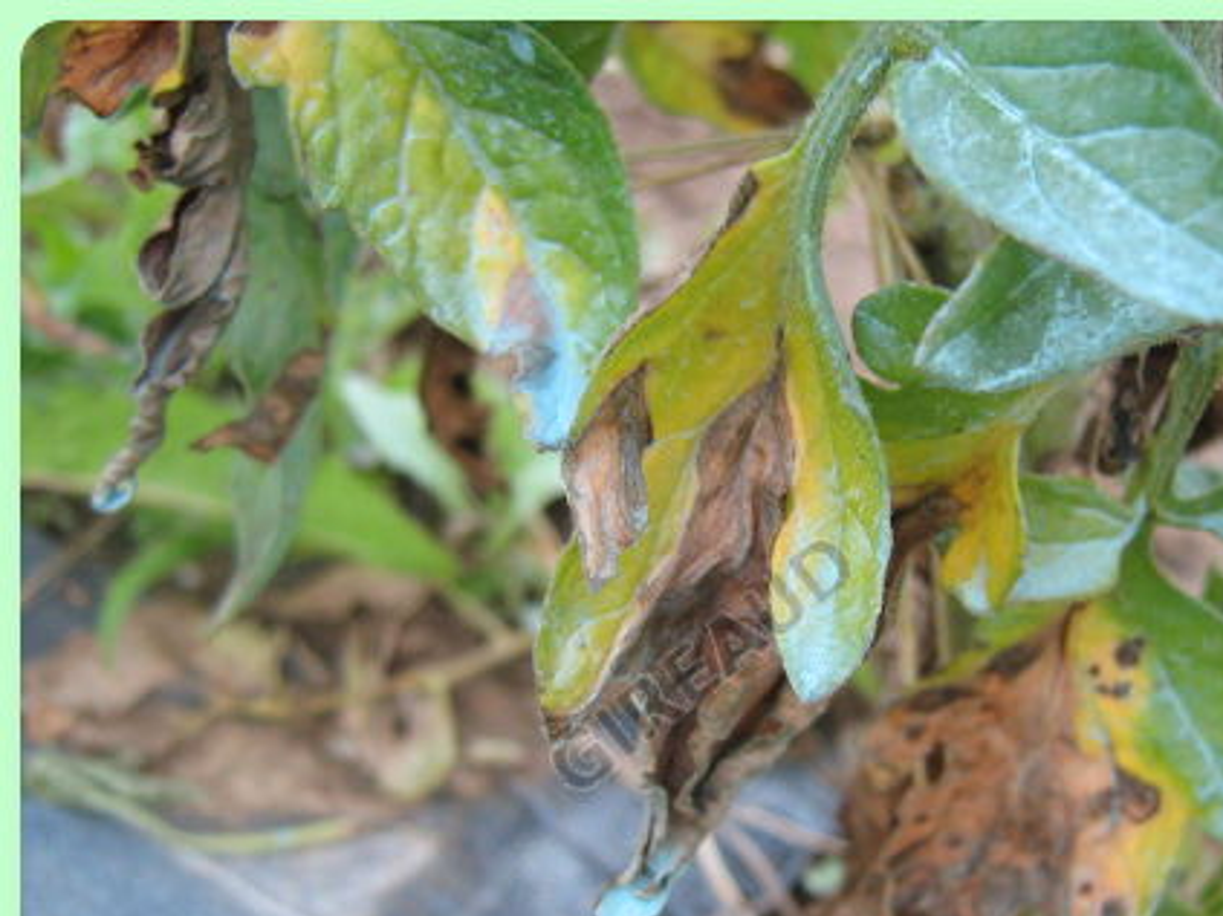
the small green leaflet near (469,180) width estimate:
2.9cm
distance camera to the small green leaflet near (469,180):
30.0cm
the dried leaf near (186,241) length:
5.8cm
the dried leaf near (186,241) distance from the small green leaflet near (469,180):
4.3cm
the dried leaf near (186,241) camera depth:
32.2cm
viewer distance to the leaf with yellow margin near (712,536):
29.2cm
